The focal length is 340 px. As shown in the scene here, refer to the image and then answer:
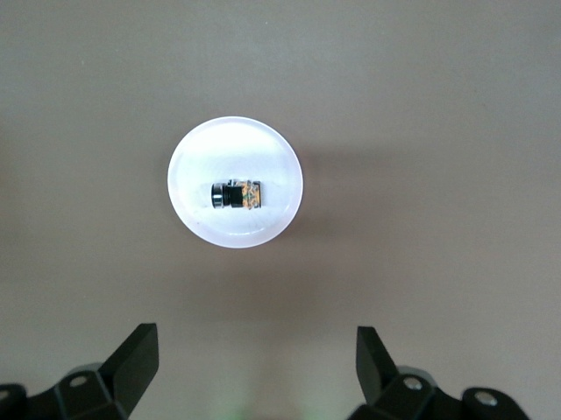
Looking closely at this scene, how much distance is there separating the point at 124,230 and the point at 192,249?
10.4 cm

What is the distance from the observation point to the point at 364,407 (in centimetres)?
8.7

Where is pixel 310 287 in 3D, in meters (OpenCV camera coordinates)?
(0.044, 0.120, 0.533)

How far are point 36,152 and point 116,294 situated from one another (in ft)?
0.781

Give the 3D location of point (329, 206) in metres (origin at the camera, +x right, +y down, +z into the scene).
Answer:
(0.068, -0.006, 0.495)

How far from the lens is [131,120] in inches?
17.92

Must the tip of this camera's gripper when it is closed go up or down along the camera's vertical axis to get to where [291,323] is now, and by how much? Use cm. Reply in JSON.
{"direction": "down", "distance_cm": 12.3}

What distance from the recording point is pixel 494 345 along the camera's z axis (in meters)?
0.567

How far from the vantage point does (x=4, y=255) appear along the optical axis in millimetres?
514

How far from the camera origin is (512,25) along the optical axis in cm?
42.4

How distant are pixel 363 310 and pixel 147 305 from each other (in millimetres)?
347

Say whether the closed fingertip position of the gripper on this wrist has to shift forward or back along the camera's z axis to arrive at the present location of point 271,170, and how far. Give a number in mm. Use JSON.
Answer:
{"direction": "forward", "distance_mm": 312}

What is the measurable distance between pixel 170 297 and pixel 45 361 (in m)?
0.261

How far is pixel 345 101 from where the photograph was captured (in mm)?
450

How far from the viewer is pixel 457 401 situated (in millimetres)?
104

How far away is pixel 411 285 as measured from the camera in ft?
1.747

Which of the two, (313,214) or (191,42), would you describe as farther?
(313,214)

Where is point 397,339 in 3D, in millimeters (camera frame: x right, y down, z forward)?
(191, 213, 562)

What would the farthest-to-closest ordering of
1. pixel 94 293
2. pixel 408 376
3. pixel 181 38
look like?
1. pixel 94 293
2. pixel 181 38
3. pixel 408 376

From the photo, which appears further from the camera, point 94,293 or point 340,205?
point 94,293

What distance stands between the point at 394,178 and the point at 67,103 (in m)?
0.459

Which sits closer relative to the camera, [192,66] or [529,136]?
[192,66]

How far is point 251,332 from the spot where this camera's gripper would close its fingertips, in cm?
42.0

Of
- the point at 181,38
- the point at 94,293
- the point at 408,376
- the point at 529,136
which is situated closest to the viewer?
the point at 408,376

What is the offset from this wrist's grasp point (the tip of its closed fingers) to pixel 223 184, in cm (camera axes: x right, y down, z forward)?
(-7.1, -9.8, 30.9)

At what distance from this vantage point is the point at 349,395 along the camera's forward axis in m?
0.600
